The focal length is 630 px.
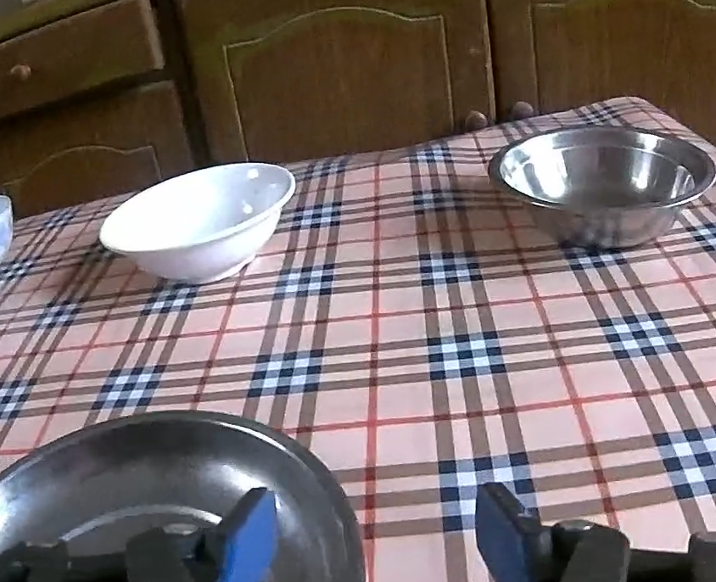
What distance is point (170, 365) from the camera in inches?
14.88

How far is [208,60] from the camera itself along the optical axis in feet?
2.431

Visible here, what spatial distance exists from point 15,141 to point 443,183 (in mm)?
638

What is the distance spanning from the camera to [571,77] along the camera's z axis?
2.345 feet

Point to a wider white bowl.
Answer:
(198, 221)

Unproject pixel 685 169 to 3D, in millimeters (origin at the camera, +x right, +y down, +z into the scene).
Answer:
(244, -96, 424)

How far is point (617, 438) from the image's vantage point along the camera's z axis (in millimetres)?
267

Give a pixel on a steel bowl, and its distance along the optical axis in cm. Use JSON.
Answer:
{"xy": [605, 186], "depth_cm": 47.0}

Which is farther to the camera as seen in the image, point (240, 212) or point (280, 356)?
point (240, 212)

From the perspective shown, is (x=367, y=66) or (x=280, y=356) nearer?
(x=280, y=356)

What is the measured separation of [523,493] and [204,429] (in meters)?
0.143

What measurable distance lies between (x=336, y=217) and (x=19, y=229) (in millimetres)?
387

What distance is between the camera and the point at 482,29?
697mm

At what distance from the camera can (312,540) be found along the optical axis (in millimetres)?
231

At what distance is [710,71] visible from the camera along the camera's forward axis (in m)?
0.685

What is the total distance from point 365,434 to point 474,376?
0.068 meters

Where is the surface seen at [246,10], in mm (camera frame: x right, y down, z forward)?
(-135, -341, 706)

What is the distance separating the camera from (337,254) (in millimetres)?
463

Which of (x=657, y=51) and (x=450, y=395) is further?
(x=657, y=51)
